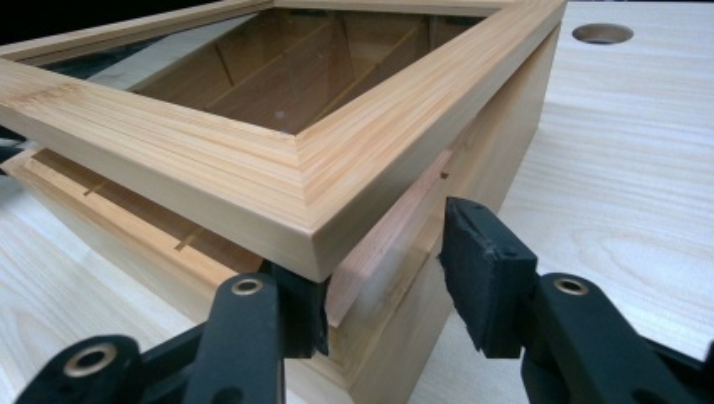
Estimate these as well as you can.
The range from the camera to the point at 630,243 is 0.188 m.
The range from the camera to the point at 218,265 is 0.110 m.
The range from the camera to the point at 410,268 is 0.095 m.
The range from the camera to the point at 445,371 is 0.159 m.
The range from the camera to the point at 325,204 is 0.064 m.
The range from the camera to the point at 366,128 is 0.084 m.
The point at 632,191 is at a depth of 0.211 m.
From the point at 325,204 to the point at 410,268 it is 0.040 m.
